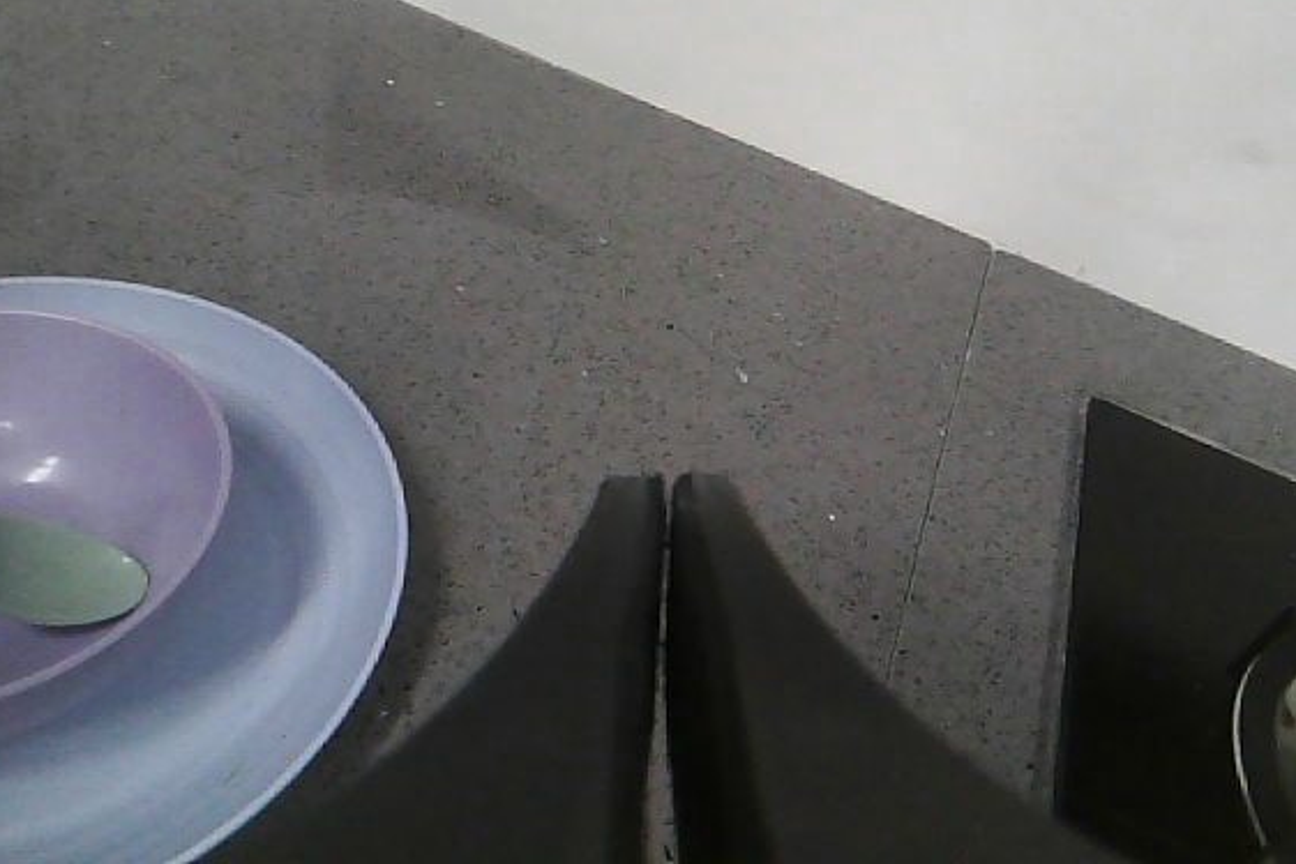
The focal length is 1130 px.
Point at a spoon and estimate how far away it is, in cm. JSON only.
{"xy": [35, 570], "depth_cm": 33.3}
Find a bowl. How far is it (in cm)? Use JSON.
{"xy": [70, 425], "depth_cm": 37.0}
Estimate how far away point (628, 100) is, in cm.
67.3
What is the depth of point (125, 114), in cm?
54.4
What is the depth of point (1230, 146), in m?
0.576
